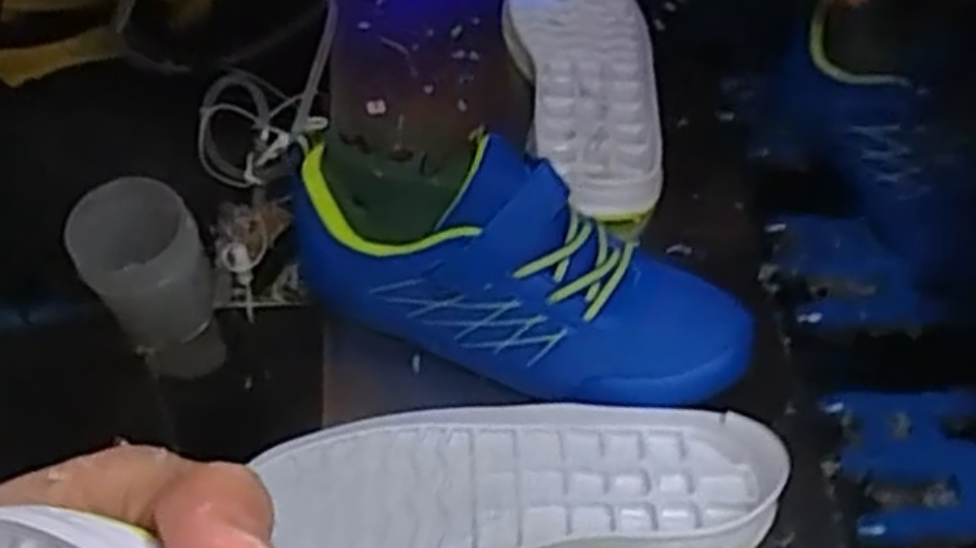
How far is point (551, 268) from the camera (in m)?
0.467
